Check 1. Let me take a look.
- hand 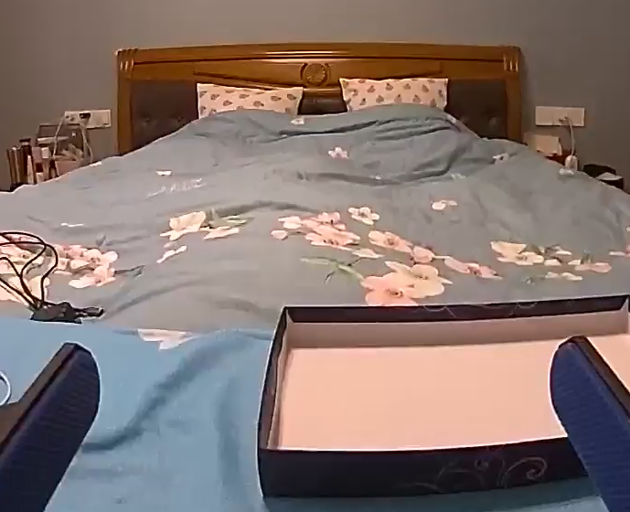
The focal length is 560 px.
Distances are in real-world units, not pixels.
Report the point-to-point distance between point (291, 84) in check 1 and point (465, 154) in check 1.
Estimated: 2.7 feet.

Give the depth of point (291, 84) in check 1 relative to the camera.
Somewhere near 7.6 feet.

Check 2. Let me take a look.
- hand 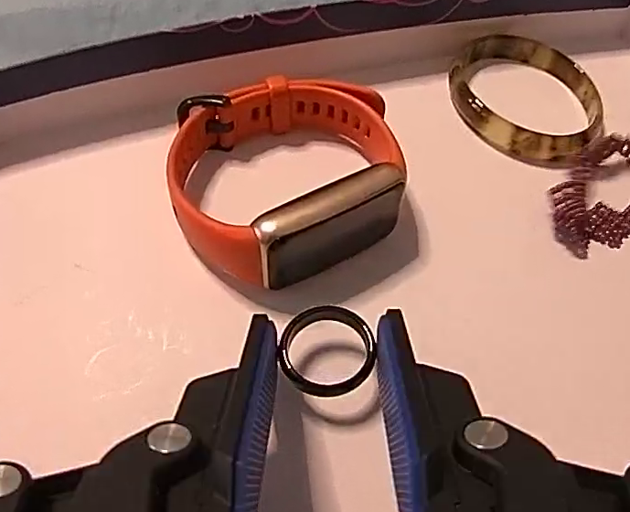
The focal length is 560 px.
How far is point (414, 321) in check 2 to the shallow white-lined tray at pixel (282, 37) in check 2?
Approximately 0.3 feet.

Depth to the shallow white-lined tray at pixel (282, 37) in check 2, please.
The shallow white-lined tray at pixel (282, 37) in check 2 sits about 0.6 feet away.

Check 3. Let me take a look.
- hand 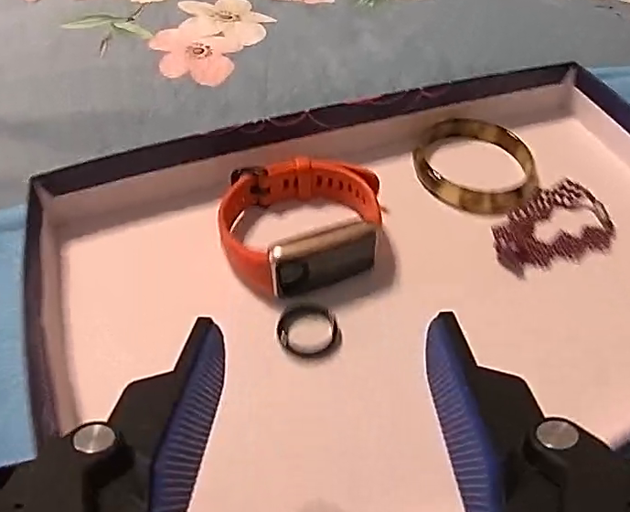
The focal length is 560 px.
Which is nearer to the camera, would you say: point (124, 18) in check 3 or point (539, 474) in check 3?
point (539, 474) in check 3

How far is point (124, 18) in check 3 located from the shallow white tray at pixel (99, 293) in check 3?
It comes to 1.2 feet.

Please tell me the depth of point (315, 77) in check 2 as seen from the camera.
I'd say 0.6 feet.

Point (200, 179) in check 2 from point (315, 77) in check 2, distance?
That's roughly 0.2 feet.

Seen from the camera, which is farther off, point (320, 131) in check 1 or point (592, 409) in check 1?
Probably point (320, 131) in check 1.

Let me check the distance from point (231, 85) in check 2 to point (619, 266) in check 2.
Around 0.5 feet, point to point.

